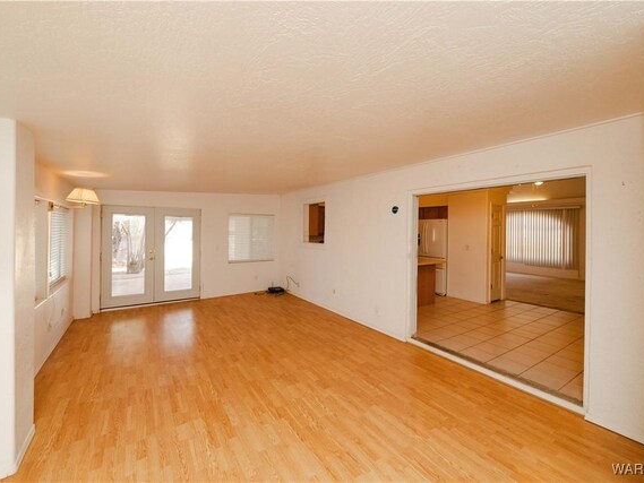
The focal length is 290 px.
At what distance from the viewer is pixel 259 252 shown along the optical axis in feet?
23.8

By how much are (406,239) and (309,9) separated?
335cm

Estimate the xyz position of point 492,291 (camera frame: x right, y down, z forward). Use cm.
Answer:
(362, 106, 631)

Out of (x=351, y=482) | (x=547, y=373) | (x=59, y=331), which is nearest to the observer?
(x=351, y=482)

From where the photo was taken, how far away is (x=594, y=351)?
2.40 meters

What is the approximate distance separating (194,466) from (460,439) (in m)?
1.88

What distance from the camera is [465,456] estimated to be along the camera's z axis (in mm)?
2017

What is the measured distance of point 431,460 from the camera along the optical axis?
1.97 metres

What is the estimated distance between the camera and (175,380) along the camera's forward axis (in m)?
2.96

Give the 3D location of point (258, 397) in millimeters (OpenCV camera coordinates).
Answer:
(-593, 1449, 2688)

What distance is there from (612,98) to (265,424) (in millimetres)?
3327

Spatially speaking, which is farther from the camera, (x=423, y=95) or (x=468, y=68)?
(x=423, y=95)

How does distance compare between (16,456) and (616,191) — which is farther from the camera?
(616,191)

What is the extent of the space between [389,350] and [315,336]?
3.57 ft

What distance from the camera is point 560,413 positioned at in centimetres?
251

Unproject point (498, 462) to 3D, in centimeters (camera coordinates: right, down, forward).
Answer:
(117, 146, 197)

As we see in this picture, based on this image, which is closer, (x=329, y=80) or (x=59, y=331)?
(x=329, y=80)

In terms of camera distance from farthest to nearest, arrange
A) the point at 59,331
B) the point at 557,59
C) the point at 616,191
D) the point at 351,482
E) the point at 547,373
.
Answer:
1. the point at 59,331
2. the point at 547,373
3. the point at 616,191
4. the point at 351,482
5. the point at 557,59

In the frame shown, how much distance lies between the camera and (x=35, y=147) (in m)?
2.68

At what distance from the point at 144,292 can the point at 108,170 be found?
9.88ft

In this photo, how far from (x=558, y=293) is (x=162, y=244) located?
9.25 m

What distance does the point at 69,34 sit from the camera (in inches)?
44.8

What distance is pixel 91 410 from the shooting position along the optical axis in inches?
95.6
